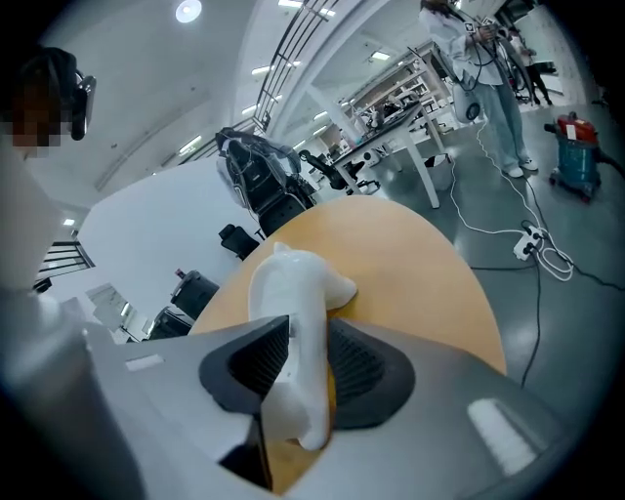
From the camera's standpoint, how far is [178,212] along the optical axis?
1929mm

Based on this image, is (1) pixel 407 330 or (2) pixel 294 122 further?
(2) pixel 294 122

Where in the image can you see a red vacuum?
[576, 161]

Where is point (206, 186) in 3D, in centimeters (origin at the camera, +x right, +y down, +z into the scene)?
(-196.8, -111.9, 224.6)

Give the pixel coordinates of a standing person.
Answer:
(488, 60)

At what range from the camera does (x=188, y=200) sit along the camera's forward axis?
204.7cm

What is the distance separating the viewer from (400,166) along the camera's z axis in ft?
6.158

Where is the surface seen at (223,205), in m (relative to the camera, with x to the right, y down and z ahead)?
(-1.647, -0.752, 2.388)

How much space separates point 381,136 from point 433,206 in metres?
0.753

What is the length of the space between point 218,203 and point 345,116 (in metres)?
3.092

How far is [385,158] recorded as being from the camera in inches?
102.12

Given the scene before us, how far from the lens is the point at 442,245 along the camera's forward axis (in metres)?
0.145

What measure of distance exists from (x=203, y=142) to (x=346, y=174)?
271.17 inches

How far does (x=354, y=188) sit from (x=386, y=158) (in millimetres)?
1999

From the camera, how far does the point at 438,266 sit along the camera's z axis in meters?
0.131

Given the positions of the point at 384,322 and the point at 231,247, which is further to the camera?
the point at 231,247

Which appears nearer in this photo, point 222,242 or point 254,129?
point 222,242

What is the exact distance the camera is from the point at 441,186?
1.133 m

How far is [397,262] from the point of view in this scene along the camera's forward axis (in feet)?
0.570
